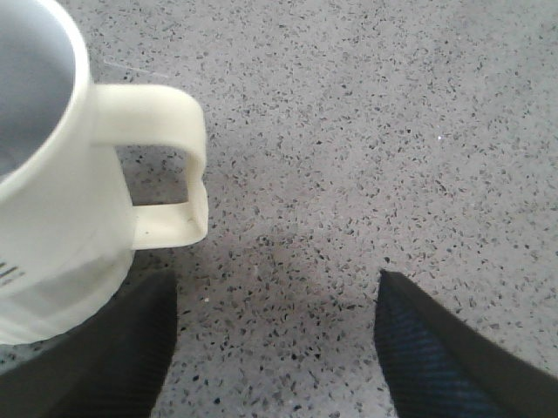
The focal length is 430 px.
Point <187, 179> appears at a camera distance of 13 cm.
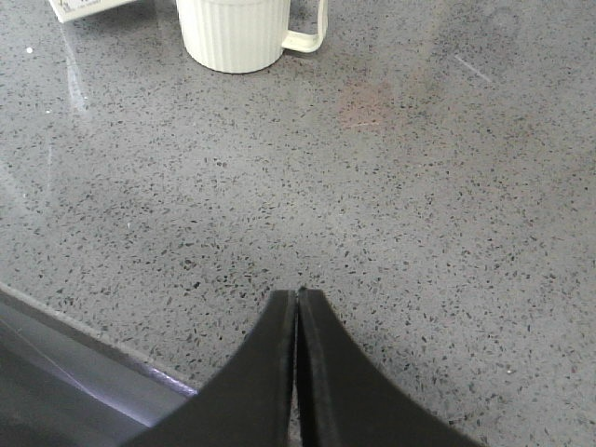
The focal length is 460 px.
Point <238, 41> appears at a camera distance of 30 cm.
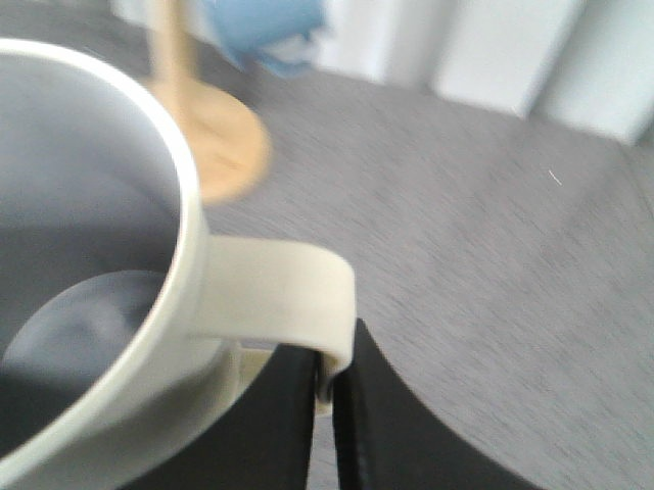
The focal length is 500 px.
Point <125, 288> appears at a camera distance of 16 cm.
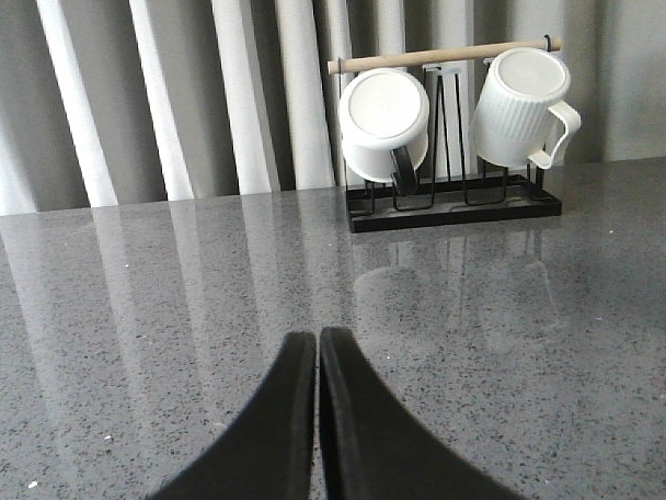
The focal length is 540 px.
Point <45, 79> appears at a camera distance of 76 cm.
